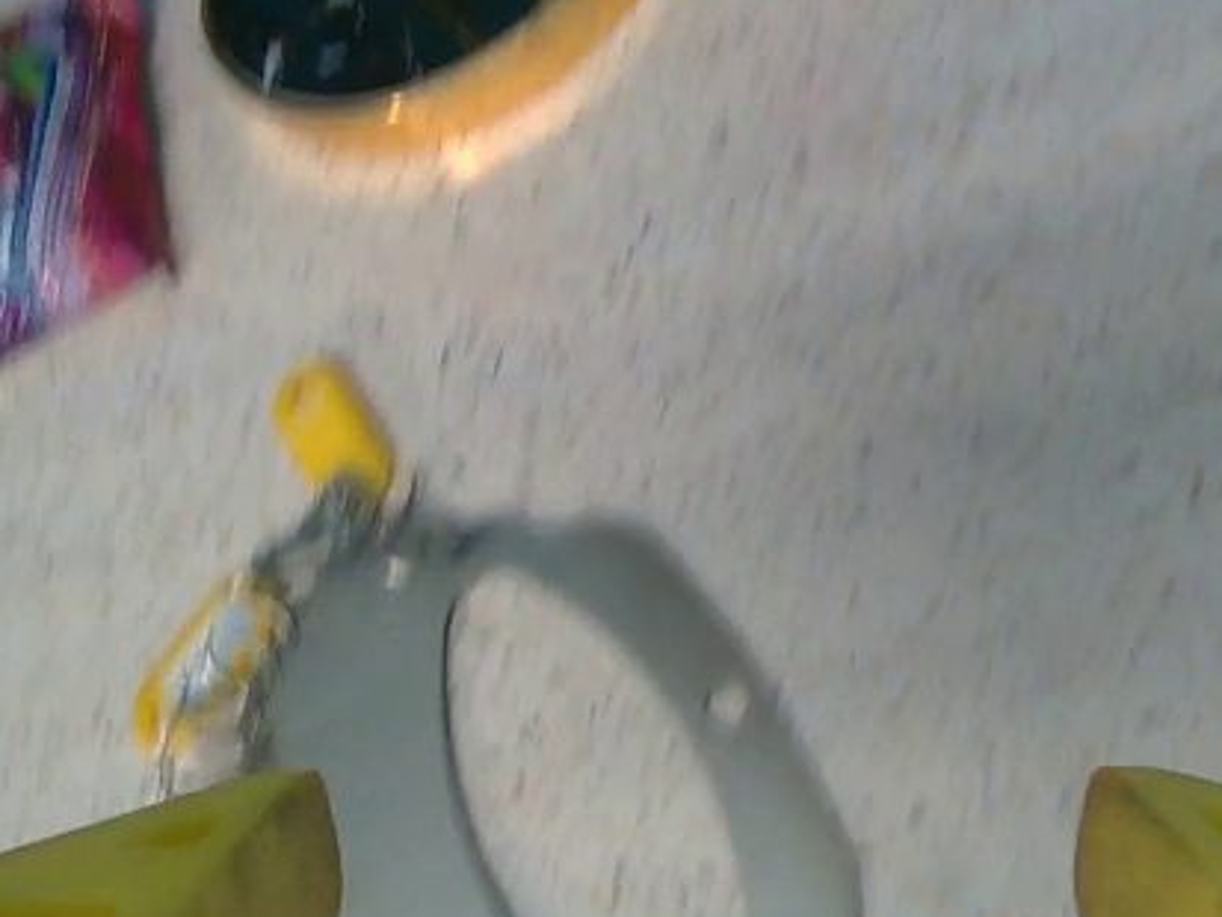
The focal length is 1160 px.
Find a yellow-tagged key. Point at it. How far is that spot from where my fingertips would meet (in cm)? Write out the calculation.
Where the fingertips would meet: pixel (705, 829), depth: about 9.3 cm
Yellow-tagged key: pixel (332, 433), depth: about 29.4 cm
Ahead = object depth - fingertip depth = 29.4 - 9.3 = 20.1 cm
Right of the fingertips: about -9.1 cm
Down from the fingertips: about -2.6 cm
Straight-line distance = sqrt(ahead^2 + right^2 + down^2) = sqrt(20.1^2 + (-9.1)^2 + (-2.6)^2) = 22.2 cm
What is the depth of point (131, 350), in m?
0.34
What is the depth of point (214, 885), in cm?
7.3
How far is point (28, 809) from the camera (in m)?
0.29
